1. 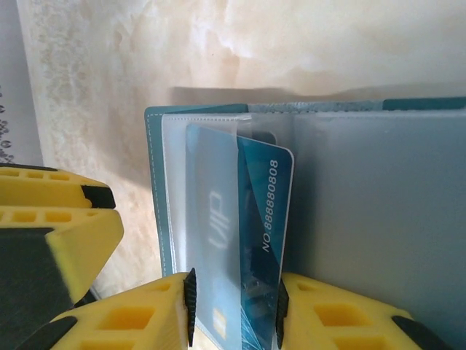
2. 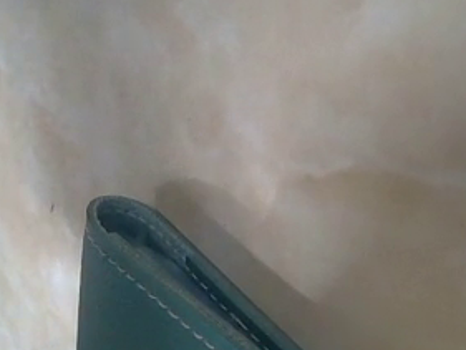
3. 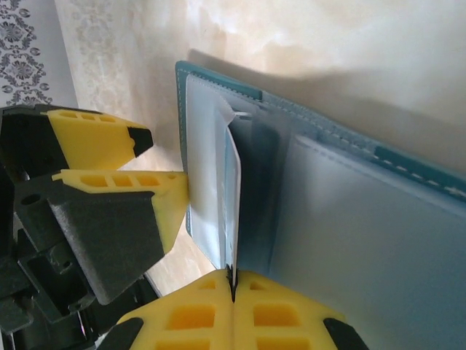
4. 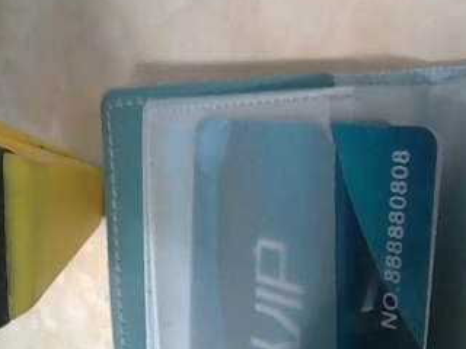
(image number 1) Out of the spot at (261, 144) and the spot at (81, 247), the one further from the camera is the spot at (81, 247).
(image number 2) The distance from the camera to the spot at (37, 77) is 0.172 m.
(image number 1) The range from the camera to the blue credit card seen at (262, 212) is 0.086 m.
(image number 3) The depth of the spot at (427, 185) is 0.062 m.
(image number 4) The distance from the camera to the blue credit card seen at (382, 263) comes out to 0.086 m.
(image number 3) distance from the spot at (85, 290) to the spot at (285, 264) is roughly 0.092 m
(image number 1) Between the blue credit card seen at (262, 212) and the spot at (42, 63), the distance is 0.395 m.
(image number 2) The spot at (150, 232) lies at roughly 0.124 m from the camera.
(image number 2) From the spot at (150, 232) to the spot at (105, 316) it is 0.019 m.
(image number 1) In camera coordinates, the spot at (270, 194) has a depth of 0.083 m.
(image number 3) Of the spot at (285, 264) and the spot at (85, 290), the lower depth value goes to the spot at (285, 264).
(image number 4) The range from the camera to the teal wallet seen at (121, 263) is 0.134 m.
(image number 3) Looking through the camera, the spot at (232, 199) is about 0.094 m away.
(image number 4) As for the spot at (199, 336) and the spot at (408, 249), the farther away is the spot at (199, 336).
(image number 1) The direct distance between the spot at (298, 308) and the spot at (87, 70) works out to 0.244 m.
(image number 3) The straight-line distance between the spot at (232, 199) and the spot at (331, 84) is 0.045 m.
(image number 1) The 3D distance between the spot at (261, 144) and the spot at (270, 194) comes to 0.015 m.
